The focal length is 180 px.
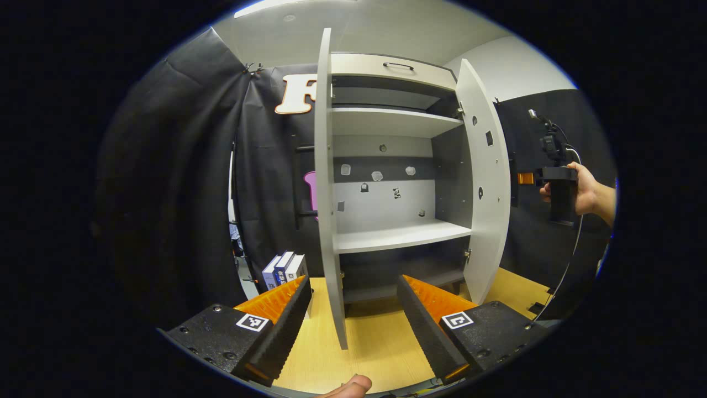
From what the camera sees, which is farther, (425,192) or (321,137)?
(425,192)

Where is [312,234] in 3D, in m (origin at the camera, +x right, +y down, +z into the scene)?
(-0.187, 0.171, 0.802)

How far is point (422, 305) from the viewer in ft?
0.293

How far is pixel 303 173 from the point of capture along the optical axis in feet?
2.488

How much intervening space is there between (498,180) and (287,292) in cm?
53.5

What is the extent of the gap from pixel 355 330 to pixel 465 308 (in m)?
0.535

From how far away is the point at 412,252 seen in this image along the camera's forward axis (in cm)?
75.2

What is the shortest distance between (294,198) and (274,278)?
41.6cm

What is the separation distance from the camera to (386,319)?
0.479m

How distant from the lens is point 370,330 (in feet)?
1.397

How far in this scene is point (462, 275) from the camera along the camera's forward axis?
1.664ft

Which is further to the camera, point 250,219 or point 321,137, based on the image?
point 250,219

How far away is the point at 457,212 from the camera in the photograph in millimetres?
584

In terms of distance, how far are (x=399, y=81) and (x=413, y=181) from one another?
0.465 meters

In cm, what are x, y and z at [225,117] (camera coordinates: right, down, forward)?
(-56.8, -43.1, 55.3)

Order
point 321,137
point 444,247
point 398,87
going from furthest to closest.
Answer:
point 444,247, point 398,87, point 321,137

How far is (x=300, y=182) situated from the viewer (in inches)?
30.06
